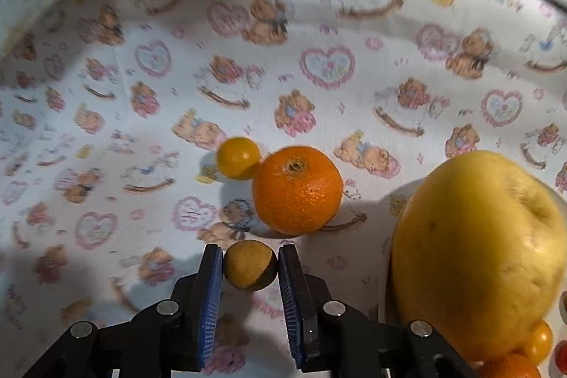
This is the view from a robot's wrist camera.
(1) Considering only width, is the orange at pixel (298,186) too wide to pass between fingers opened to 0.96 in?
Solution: Yes
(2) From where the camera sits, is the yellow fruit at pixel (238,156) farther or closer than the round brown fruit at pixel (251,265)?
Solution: farther
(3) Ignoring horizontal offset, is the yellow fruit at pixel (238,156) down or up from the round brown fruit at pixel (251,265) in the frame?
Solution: up
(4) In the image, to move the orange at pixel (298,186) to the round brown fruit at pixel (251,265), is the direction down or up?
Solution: down
